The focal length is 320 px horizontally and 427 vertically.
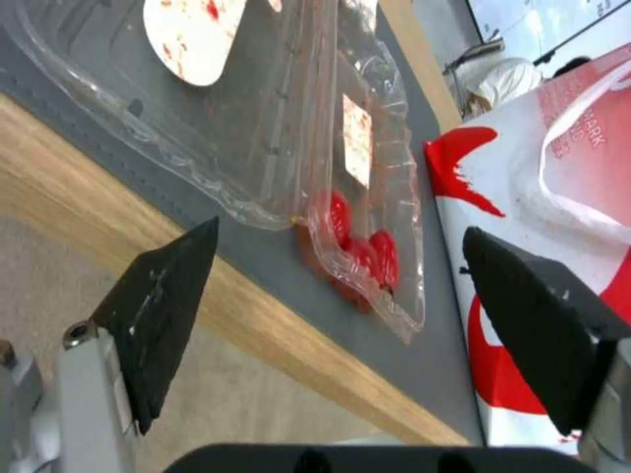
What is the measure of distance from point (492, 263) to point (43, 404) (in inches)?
4.99

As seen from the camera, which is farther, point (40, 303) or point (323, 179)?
point (40, 303)

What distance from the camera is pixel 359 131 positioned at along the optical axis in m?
0.238

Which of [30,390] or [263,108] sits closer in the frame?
[30,390]

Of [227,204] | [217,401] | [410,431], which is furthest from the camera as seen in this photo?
[217,401]

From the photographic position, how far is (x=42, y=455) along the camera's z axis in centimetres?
6.3

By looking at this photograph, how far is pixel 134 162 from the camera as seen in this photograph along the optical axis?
4.36 inches

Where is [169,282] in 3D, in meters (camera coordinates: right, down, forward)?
(-0.040, 0.009, 0.088)

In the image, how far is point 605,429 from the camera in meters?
0.070

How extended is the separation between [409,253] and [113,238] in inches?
6.43

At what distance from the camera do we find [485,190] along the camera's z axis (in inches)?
13.27

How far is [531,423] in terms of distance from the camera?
0.289 meters

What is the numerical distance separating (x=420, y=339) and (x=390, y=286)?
0.305 feet

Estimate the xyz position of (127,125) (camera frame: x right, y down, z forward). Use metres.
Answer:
(-0.065, -0.030, 0.111)

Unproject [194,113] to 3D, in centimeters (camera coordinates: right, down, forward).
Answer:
(-5.1, -4.0, 13.5)

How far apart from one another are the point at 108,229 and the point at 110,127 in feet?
0.088

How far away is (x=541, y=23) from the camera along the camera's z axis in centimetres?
270.0

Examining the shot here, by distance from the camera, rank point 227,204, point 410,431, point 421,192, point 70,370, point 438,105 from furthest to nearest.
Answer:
point 438,105, point 421,192, point 410,431, point 227,204, point 70,370

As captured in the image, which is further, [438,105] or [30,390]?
[438,105]

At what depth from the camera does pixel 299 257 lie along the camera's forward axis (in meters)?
0.167

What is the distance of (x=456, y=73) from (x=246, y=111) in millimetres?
2348

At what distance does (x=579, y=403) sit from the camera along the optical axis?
77mm

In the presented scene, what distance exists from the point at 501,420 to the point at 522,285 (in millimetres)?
268
